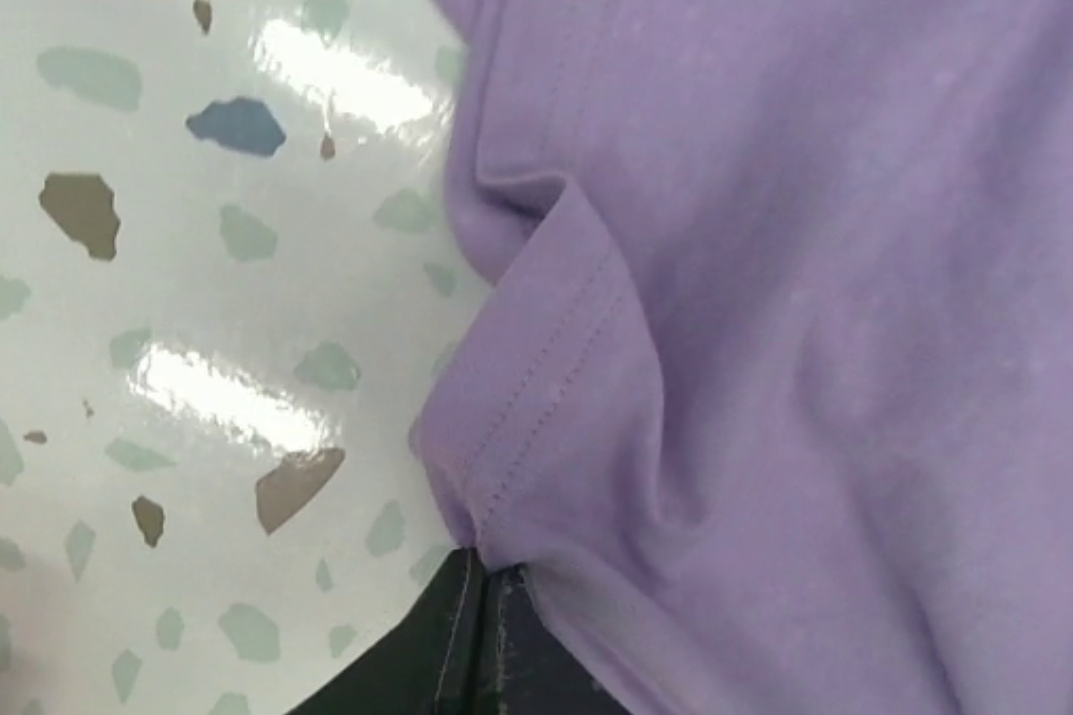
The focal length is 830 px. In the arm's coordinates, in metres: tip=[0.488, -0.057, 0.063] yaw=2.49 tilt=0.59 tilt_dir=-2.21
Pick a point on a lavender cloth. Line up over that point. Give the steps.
Lavender cloth: pixel (819, 393)
Going straight down, the gripper lands at: (492, 528)
Error right in the image ≈ 0.070 m
Error up in the image ≈ 0.025 m
Image right, in the arm's axes = (cos(yaw), sin(yaw)) = (cos(2.49), sin(2.49)) = (-0.795, 0.606)
Image up, in the arm's axes = (-sin(yaw), cos(yaw)) = (-0.606, -0.795)
Move = error right * image right + error up * image up = 0.070 * (-0.795, 0.606) + 0.025 * (-0.606, -0.795) = (-0.071, 0.023) m
Target = tip + move = (0.488, -0.057) + (-0.071, 0.023) = (0.417, -0.034) m
Distance to move = sqrt((-0.071)^2 + 0.023^2) = 0.075 m
Lined up before the move (within 0.02 m)? 0.075 >= 0.02, so no
